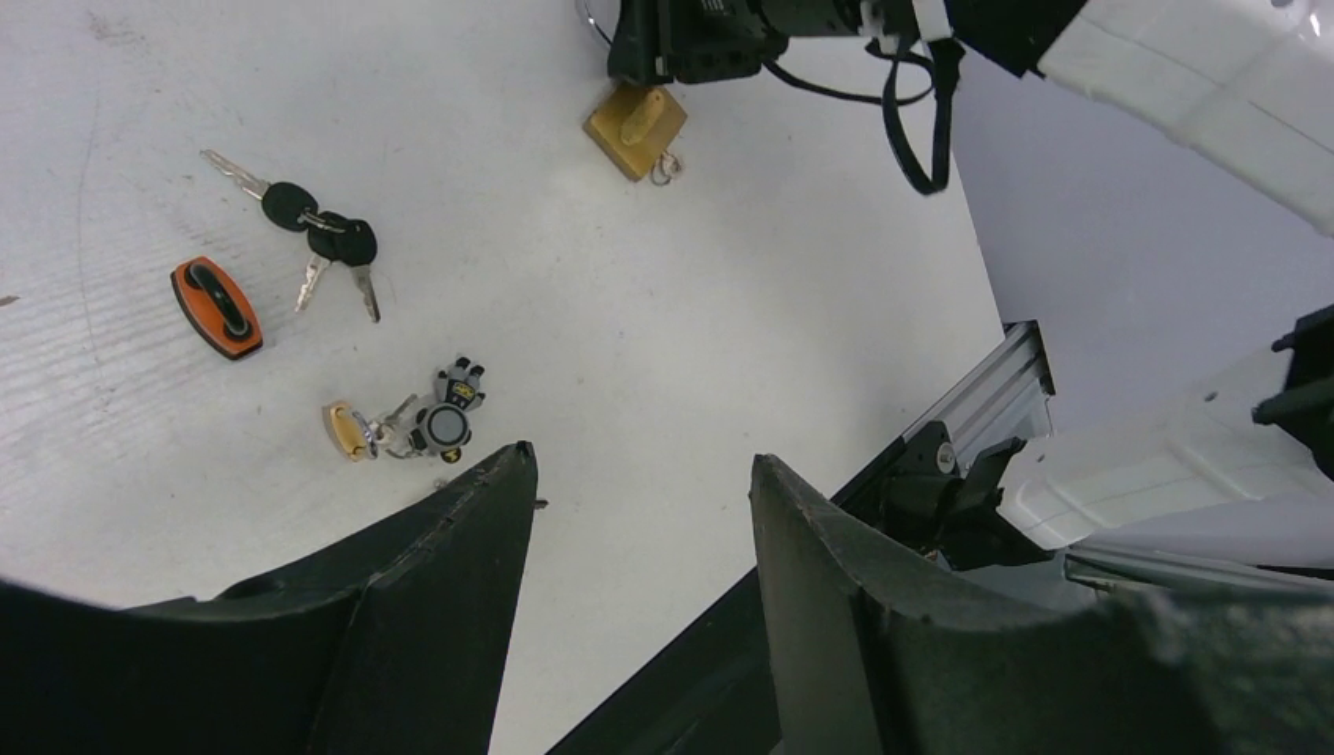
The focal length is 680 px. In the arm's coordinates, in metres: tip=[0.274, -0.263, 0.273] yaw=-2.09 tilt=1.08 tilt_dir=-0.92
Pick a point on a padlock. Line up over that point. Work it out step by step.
Padlock: at (636, 129)
Where the gripper would land: (368, 438)
Gap right in the picture ≈ 0.154 m
Gap up in the picture ≈ 0.201 m
Picture right, in the arm's axes = (cos(yaw), sin(yaw)) = (cos(-2.09), sin(-2.09)) = (-0.496, -0.868)
Picture up, in the arm's axes = (-sin(yaw), cos(yaw)) = (0.868, -0.496)
Move = gap right · picture right + gap up · picture up = 0.154 · (-0.496, -0.868) + 0.201 · (0.868, -0.496) = (0.098, -0.233) m
New position = tip + move = (0.274, -0.263) + (0.098, -0.233) = (0.372, -0.496) m
Length of the move = √(0.098² + (-0.233)²) = 0.253 m
Lined up already (within 0.02 m)? 0.253 ≥ 0.02, so no
